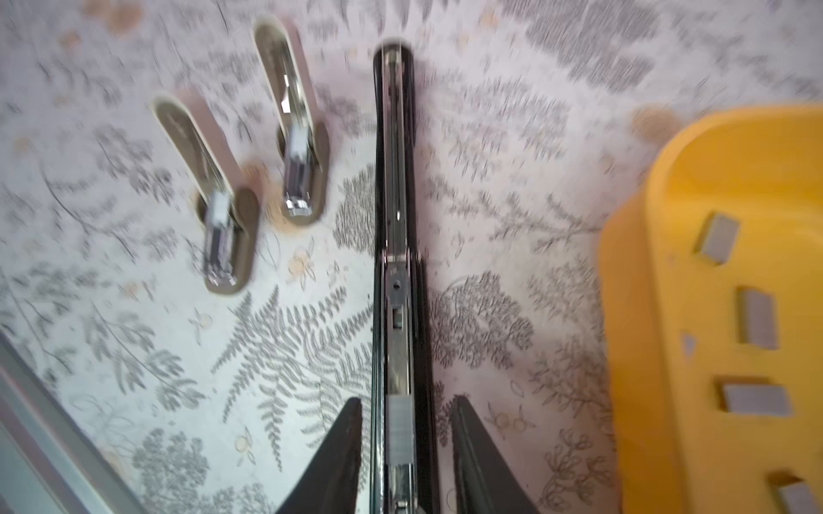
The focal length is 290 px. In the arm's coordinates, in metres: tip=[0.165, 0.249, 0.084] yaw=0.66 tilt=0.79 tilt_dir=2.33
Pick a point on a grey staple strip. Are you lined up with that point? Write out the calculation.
Grey staple strip: pixel (398, 404)
Going straight down, the gripper lands at: (413, 394)
Gap right in the image ≈ -0.007 m
Gap up in the image ≈ -0.004 m
Image right, in the arm's axes = (cos(yaw), sin(yaw)) = (cos(0.66), sin(0.66)) = (0.790, 0.613)
Image up, in the arm's axes = (-sin(yaw), cos(yaw)) = (-0.613, 0.790)
Move = gap right × image right + gap up × image up = -0.007 × (0.790, 0.613) + (-0.004) × (-0.613, 0.790) = (-0.003, -0.007) m
New position = tip + move = (0.165, 0.249) + (-0.003, -0.007) = (0.162, 0.242) m
Length of the move = √((-0.003)² + (-0.007)²) = 0.008 m
Lined up (within 0.02 m)? 0.008 < 0.02, so yes
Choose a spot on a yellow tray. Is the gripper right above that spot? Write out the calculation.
Yellow tray: pixel (741, 166)
Going straight down, the gripper lands at: (413, 394)
Gap right in the image ≈ 0.166 m
Gap up in the image ≈ 0.099 m
Image right, in the arm's axes = (cos(yaw), sin(yaw)) = (cos(0.66), sin(0.66)) = (0.790, 0.613)
Image up, in the arm's axes = (-sin(yaw), cos(yaw)) = (-0.613, 0.790)
Move = gap right × image right + gap up × image up = 0.166 × (0.790, 0.613) + 0.099 × (-0.613, 0.790) = (0.070, 0.180) m
New position = tip + move = (0.165, 0.249) + (0.070, 0.180) = (0.235, 0.429) m
Length of the move = √(0.070² + 0.180²) = 0.193 m
Lined up (within 0.02 m)? 0.193 ≥ 0.02, so no
